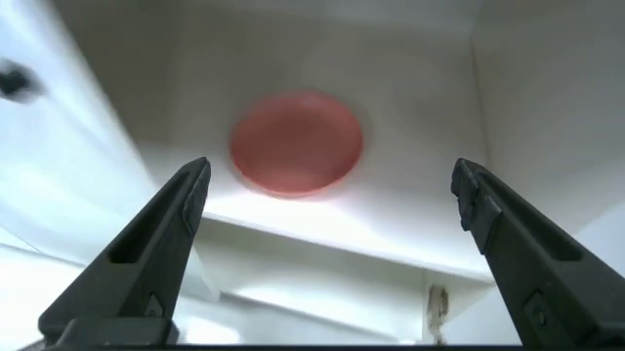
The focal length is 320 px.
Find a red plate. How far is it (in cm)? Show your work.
Location: (296, 143)
Endpoints: (231, 158), (360, 130)
Size in pixels = sqrt((360 - 231)**2 + (158 - 130)**2) = 132 px
Physical size ~ 16.9 cm
Distance from the camera = focal length * physical size / size in pixels = 320 * 16.9 / 132 = 41.0 cm
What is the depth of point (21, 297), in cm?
67.7
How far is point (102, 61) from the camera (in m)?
0.53
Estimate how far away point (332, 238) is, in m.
0.33
